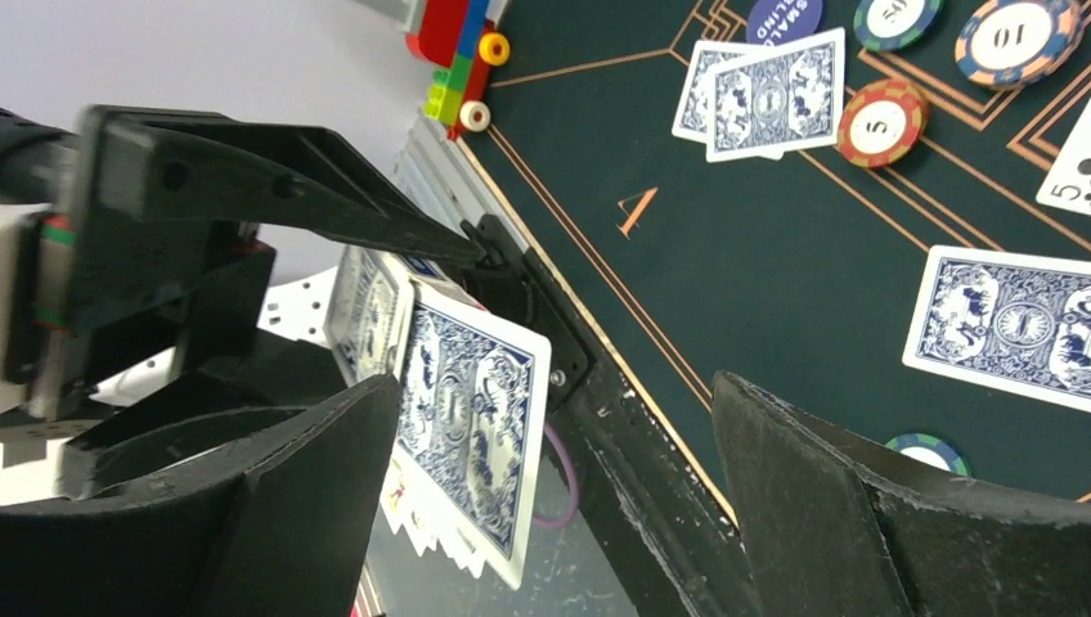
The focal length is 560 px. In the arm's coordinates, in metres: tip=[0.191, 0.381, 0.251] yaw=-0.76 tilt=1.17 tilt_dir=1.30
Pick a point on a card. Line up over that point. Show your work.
Card: pixel (1001, 315)
Where the gripper would land: (548, 414)
Error right in the picture ≈ 0.064 m
Error up in the picture ≈ 0.042 m
Picture right, in the arm's axes = (cos(yaw), sin(yaw)) = (cos(-0.76), sin(-0.76)) = (0.725, -0.689)
Picture up, in the arm's axes = (-sin(yaw), cos(yaw)) = (0.689, 0.725)
Move = error right × picture right + error up × picture up = 0.064 × (0.725, -0.689) + 0.042 × (0.689, 0.725) = (0.075, -0.014) m
Target = tip + move = (0.191, 0.381) + (0.075, -0.014) = (0.266, 0.367) m
Distance to move = √(0.075² + (-0.014)²) = 0.076 m
Already lined up (within 0.02 m)? 0.076 ≥ 0.02, so no
